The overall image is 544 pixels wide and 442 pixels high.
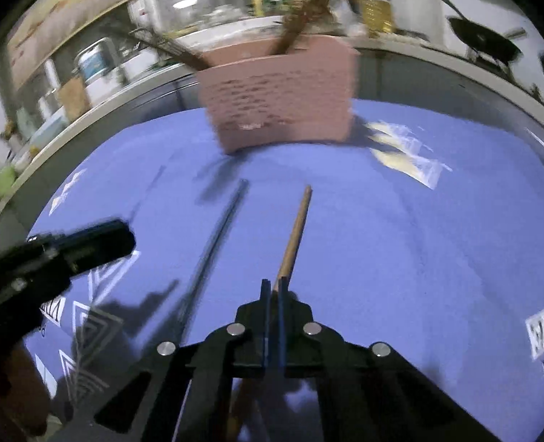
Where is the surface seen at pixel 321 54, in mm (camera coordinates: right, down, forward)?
(47, -164, 168)

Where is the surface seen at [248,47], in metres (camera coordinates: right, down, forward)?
(-0.031, -0.233, 0.227)

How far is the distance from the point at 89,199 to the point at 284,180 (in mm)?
311

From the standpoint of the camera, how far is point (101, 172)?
316 millimetres

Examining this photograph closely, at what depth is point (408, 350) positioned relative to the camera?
9.4 centimetres

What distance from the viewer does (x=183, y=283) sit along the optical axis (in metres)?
0.149

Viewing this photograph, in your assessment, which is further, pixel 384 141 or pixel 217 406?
pixel 384 141

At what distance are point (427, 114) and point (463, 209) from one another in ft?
0.859

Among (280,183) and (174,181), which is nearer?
(280,183)

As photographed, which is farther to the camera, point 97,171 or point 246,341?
point 97,171

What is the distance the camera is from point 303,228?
16.4 cm

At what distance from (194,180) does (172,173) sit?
0.044 meters

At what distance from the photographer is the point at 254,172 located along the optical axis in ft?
0.715

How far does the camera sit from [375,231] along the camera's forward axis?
5.97 inches

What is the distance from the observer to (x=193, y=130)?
0.322 m

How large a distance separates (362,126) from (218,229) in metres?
0.229

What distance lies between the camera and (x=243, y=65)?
6.96 inches

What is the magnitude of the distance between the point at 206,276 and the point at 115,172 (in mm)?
286

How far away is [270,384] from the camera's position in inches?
3.89

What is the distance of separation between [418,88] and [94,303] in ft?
3.018

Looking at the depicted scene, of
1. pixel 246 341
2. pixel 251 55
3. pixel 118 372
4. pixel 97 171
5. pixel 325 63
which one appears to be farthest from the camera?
pixel 97 171

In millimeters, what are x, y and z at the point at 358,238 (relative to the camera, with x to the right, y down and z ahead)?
(62, 12, 150)

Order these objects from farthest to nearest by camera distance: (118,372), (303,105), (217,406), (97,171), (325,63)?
1. (97,171)
2. (303,105)
3. (325,63)
4. (118,372)
5. (217,406)
